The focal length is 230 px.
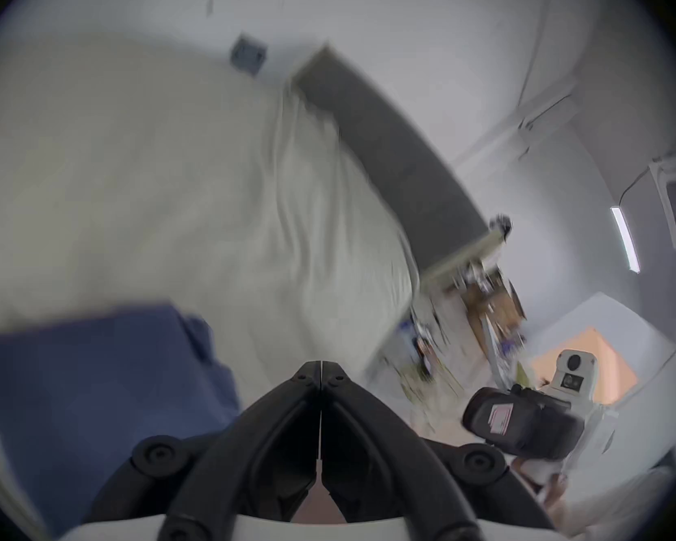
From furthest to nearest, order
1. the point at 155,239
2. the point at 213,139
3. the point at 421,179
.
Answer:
the point at 421,179 → the point at 213,139 → the point at 155,239

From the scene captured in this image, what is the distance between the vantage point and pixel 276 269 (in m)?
0.339

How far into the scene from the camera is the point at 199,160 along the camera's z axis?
306 millimetres

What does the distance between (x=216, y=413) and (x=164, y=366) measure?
0.062 m

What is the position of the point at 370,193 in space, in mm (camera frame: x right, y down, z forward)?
(118, -273, 790)

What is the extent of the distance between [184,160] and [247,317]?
26.4cm

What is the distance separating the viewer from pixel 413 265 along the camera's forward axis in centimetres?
75.9

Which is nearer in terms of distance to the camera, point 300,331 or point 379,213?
point 300,331

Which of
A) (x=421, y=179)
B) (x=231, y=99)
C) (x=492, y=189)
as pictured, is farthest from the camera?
(x=492, y=189)

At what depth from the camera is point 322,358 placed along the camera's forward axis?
0.325 m

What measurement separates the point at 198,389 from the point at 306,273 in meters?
0.258

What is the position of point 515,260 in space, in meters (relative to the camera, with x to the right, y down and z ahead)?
(3.535, -0.183, 3.716)

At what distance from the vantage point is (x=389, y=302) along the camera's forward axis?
57.1 cm

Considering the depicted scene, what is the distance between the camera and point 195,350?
0.595ft

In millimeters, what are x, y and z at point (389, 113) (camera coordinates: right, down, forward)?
(204, -599, 737)

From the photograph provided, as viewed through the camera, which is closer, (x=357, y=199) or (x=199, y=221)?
(x=199, y=221)

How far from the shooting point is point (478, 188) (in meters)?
4.122

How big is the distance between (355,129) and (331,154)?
0.191 meters

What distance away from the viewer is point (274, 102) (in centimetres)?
67.5

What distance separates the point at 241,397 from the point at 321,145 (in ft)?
2.555

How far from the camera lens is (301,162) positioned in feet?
1.870

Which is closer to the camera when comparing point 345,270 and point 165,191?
point 165,191

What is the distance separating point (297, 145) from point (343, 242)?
33.8 centimetres
